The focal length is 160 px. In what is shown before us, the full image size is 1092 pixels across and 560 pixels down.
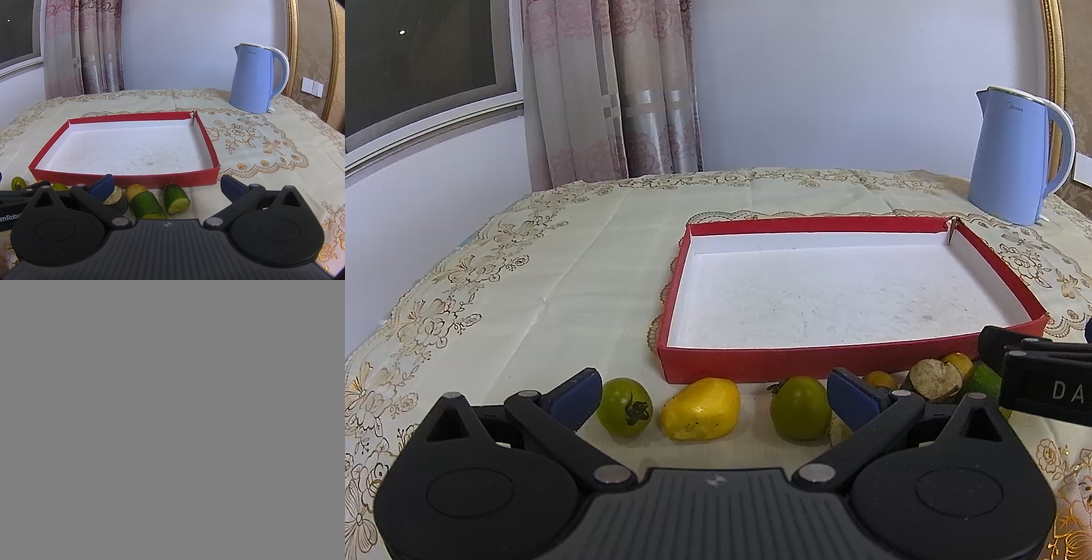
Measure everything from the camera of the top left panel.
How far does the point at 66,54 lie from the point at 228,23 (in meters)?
1.045

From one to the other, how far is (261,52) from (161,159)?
0.448m

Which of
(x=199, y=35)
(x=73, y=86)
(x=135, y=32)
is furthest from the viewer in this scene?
(x=135, y=32)

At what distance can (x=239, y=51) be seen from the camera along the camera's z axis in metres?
0.457

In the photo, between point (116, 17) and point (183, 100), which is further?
point (116, 17)

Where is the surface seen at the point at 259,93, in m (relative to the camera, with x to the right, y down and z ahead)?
(0.306, -0.144, 0.453)

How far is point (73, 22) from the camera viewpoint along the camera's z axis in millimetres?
654

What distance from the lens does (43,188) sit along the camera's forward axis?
0.071 metres

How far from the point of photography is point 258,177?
0.774 feet

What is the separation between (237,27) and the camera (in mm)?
812

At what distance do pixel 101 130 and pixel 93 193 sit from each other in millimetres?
293

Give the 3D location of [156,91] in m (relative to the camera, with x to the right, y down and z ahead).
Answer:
(-0.043, -0.182, 0.631)

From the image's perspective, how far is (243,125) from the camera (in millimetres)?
397

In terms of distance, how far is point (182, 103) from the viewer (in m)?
0.524

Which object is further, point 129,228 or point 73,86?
point 73,86

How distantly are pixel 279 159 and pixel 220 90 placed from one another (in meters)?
0.488

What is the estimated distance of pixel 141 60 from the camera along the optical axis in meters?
1.207

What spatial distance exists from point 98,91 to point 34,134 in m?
0.654

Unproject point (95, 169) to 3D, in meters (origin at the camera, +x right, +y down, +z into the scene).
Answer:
(-0.122, 0.056, 0.253)

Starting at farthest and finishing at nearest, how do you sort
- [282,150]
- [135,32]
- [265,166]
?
[135,32]
[282,150]
[265,166]

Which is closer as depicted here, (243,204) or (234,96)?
(243,204)

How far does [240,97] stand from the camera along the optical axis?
1.612 ft

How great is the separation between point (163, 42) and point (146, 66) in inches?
9.42
